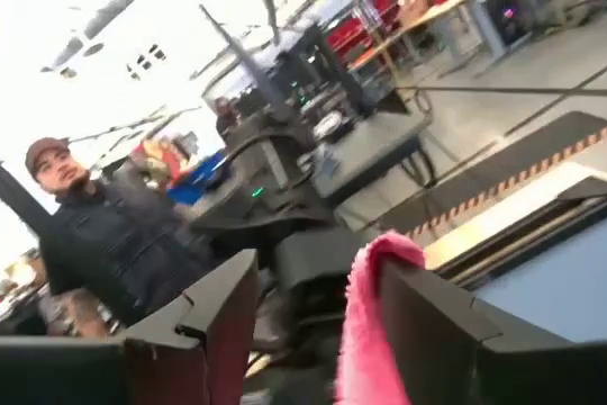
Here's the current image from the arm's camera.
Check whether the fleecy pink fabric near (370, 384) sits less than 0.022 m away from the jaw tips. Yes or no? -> No.
